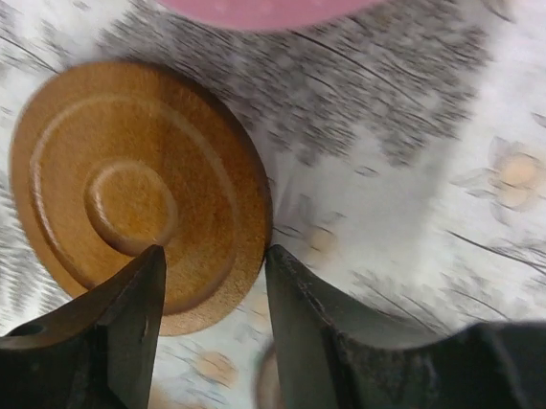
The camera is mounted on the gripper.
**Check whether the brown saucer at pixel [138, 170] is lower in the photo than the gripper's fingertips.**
no

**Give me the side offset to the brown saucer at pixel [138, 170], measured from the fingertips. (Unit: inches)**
1.1 inches left

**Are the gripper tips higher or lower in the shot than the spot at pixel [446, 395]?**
higher

